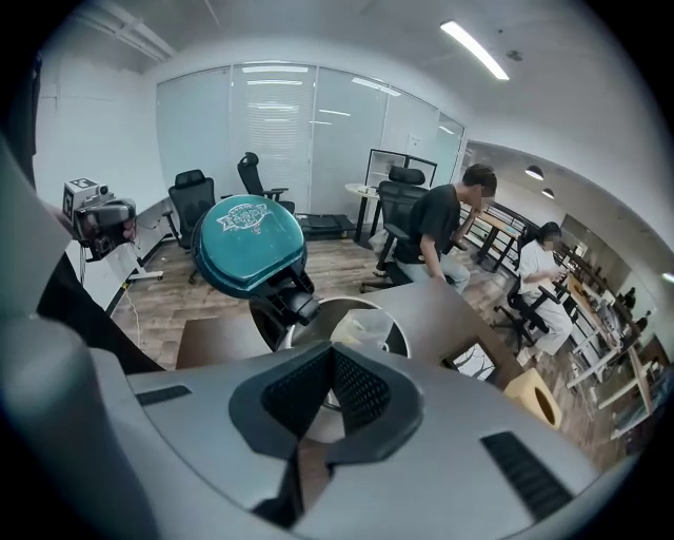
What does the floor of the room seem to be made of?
The floor seems to be made of wood or wood-look planks.

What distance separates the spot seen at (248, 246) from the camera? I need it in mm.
approx. 105 millimetres

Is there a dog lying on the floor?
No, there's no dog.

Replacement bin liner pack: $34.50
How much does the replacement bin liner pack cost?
The replacement bin liner pack costs $34.50.

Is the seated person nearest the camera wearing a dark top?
Yes, a dark T-shirt.

